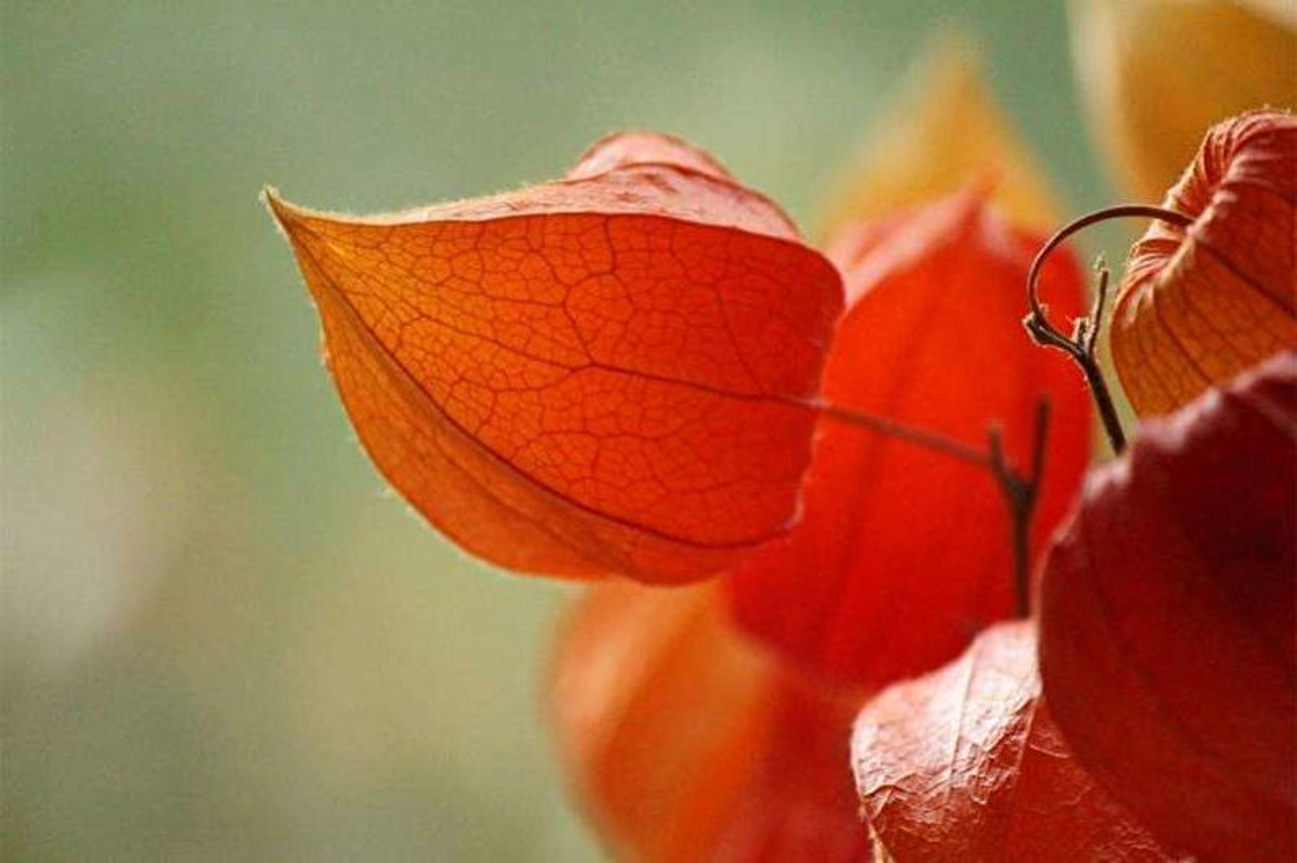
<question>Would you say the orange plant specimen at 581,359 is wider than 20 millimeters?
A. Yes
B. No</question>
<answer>A. Yes</answer>
